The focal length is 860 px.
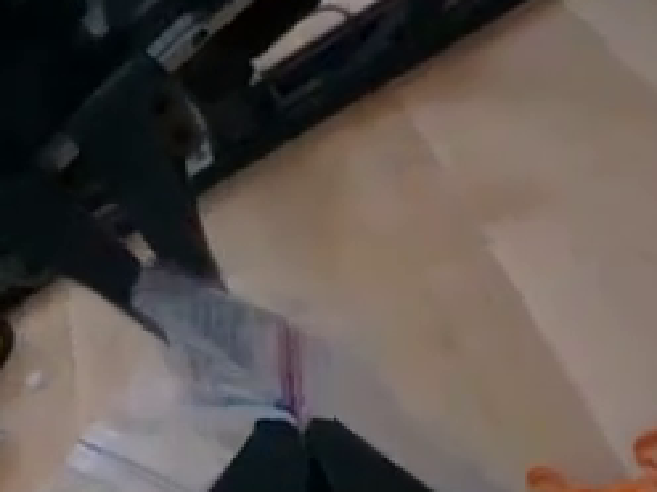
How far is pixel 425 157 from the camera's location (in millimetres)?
598

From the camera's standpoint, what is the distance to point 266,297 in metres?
0.583

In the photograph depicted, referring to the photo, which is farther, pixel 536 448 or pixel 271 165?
pixel 271 165

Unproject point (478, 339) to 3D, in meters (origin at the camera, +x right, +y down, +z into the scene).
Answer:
(0.082, 0.053, 0.490)

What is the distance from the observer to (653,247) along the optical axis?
1.574 ft

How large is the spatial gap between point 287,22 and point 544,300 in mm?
275

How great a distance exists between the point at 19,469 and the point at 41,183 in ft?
1.436

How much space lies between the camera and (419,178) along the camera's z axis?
588 mm

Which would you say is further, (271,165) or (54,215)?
(271,165)

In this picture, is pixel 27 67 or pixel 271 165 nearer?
pixel 27 67

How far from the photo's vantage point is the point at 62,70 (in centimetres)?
22.4

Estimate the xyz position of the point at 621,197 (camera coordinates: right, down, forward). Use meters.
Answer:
(0.163, -0.027, 0.508)

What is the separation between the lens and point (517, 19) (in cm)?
64.4

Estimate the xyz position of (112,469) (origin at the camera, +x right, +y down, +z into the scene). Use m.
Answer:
(-0.143, 0.148, 0.548)

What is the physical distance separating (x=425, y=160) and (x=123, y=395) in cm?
26.4

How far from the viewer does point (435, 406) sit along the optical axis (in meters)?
0.475

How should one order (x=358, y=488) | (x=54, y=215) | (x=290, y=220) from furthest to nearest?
(x=290, y=220), (x=54, y=215), (x=358, y=488)

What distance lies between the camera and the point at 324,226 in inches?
23.69

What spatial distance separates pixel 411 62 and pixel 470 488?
0.346 meters

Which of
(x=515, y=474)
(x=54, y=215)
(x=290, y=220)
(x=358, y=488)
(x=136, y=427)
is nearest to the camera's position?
(x=358, y=488)

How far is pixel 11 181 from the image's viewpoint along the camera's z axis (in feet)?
0.694

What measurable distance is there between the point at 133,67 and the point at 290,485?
156 mm

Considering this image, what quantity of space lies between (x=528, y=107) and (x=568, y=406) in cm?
22.3
